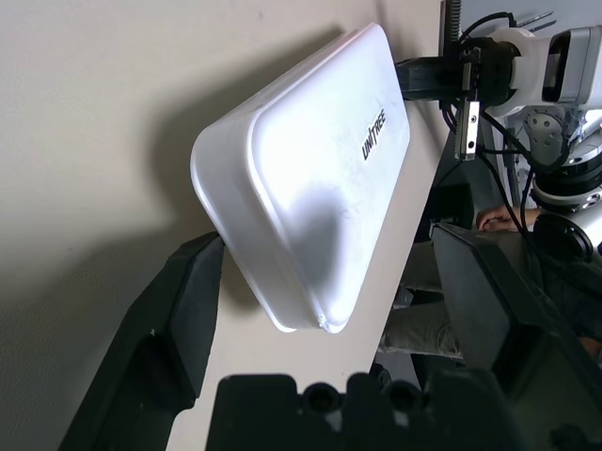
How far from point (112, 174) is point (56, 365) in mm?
55

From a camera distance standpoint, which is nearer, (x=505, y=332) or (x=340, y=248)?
(x=505, y=332)

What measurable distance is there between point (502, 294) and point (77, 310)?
0.109 m

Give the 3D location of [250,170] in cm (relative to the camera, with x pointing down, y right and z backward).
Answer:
(-1.6, -1.4, -10.3)

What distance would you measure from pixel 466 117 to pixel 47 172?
0.990 ft

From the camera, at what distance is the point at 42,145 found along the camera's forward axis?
95 millimetres

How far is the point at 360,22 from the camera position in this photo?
0.269 m

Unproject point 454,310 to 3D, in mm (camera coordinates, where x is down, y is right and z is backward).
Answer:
(24, 45, -109)

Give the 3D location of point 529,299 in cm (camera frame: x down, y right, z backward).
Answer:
(1.6, 5.1, -8.2)

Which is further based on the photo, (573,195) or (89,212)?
(573,195)

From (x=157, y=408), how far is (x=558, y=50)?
0.333 m

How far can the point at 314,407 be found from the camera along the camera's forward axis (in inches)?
2.66

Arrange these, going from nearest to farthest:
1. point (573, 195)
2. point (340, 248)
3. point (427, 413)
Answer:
point (427, 413), point (340, 248), point (573, 195)

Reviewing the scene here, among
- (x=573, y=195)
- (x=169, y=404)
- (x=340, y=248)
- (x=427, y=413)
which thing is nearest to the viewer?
(x=427, y=413)

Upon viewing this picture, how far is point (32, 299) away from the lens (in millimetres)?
93

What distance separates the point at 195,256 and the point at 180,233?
0.031 metres

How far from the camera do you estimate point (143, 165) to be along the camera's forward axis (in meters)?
0.119

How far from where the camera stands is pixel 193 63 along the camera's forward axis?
0.447 feet

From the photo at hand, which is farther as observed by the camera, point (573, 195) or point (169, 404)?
point (573, 195)

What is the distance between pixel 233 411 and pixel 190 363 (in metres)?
0.030

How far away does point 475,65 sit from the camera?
0.290 metres

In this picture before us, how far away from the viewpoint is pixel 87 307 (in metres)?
0.104

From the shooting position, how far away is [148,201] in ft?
0.396
